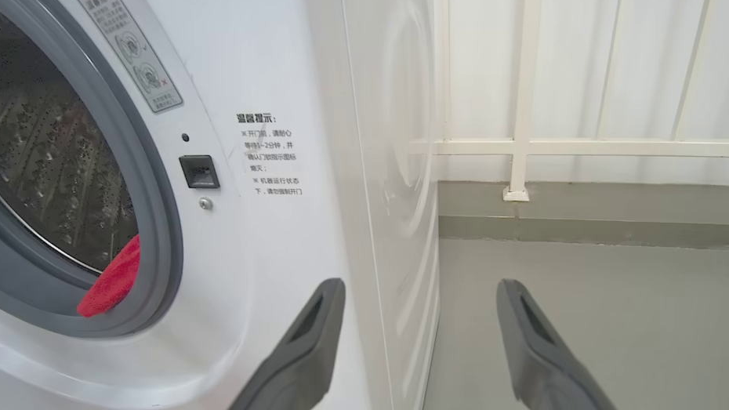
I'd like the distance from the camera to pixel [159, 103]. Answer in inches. 10
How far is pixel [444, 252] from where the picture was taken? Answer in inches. 41
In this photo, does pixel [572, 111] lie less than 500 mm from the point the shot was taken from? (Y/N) N.
